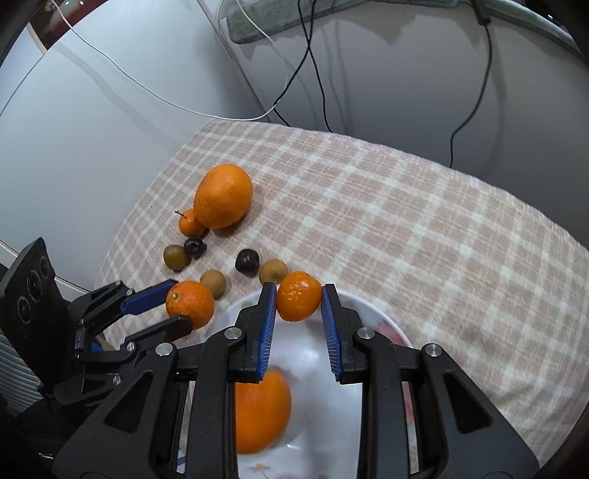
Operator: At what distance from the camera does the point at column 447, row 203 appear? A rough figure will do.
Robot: About 18 cm from the camera.
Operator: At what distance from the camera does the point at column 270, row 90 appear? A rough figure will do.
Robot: About 46 cm from the camera.
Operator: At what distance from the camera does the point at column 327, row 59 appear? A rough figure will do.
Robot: About 31 cm from the camera.
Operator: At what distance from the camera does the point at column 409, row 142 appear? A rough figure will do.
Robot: About 36 cm from the camera.
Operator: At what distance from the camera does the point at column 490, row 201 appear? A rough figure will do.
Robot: About 16 cm from the camera.
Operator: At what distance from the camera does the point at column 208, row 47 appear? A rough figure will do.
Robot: About 34 cm from the camera.
